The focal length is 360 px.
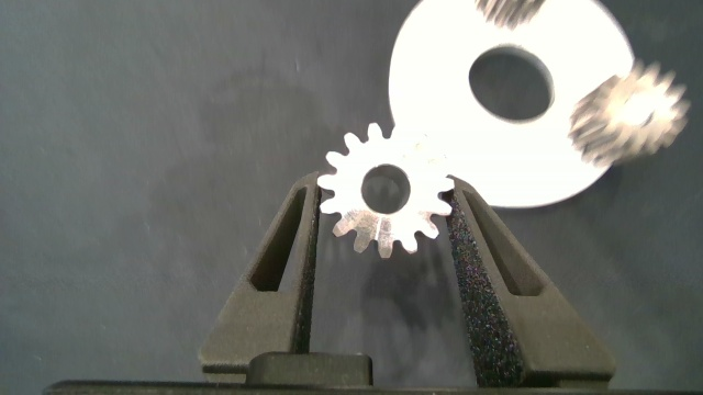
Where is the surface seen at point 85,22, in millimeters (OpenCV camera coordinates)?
(-160, -105, 213)

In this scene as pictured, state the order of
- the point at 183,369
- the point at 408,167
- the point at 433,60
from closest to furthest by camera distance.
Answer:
1. the point at 408,167
2. the point at 183,369
3. the point at 433,60

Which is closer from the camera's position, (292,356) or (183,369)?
(292,356)

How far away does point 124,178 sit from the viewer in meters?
0.199

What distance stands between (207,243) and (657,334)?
251 mm

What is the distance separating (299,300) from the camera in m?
0.072

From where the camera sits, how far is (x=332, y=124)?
8.12 inches

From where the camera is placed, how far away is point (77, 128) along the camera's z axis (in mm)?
202

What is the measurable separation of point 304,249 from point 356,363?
0.031 meters

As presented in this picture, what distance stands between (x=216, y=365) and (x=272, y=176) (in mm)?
145

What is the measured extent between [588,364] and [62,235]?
239mm

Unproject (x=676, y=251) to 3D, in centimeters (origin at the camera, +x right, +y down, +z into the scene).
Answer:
(18.4, 3.1, 20.0)

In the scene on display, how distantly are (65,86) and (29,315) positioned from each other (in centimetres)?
12.9

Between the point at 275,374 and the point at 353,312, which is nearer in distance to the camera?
the point at 275,374

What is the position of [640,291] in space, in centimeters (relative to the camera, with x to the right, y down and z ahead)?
(16.1, 5.2, 19.6)

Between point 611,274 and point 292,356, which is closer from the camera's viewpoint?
point 292,356

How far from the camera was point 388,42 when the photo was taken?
0.706ft

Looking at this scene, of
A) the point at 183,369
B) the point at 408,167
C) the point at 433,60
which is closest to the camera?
the point at 408,167

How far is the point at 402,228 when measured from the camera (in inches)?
4.09

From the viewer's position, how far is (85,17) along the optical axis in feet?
0.700

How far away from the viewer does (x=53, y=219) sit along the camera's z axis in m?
0.194

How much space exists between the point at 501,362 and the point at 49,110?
0.258m

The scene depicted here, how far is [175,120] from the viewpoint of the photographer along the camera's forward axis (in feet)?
0.671
